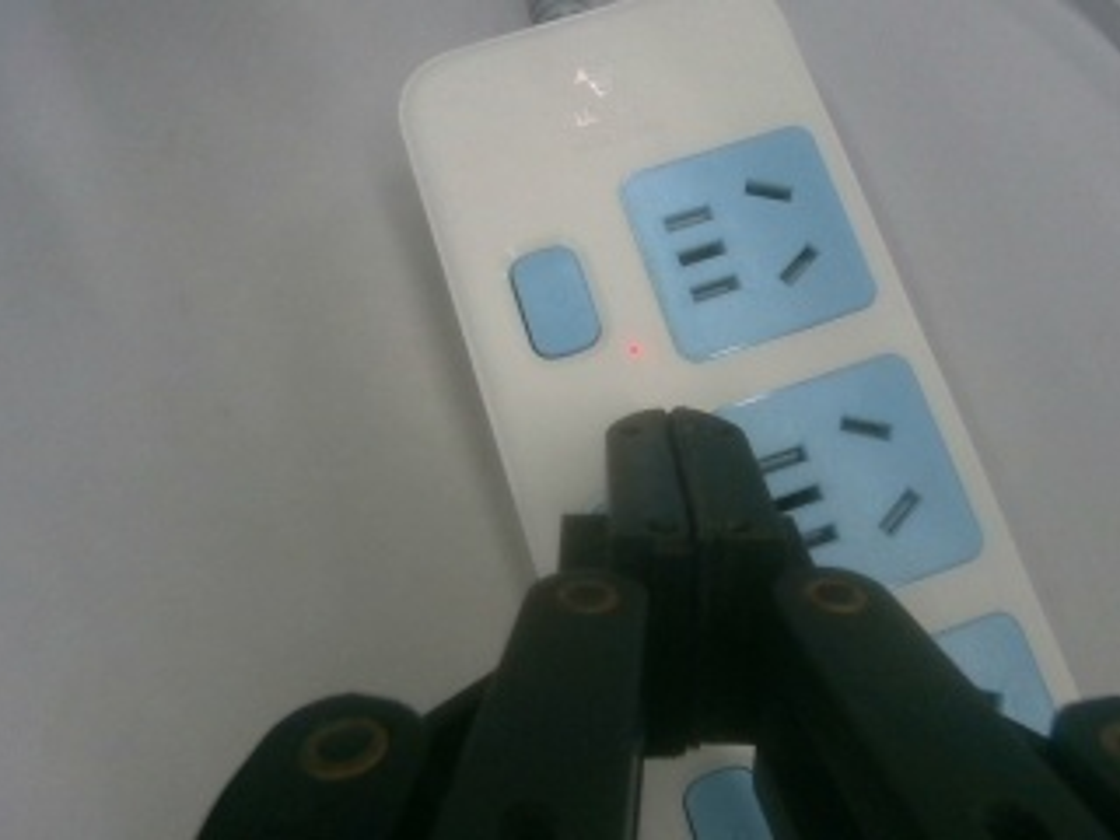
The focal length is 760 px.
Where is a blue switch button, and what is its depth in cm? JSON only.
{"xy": [554, 306], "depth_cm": 12.2}
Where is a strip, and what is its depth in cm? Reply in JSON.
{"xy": [561, 211], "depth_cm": 12.5}
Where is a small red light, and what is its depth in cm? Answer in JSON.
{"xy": [631, 348], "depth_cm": 12.0}
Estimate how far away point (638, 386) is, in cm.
11.9
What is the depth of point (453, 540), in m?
0.143
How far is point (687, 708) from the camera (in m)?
0.078
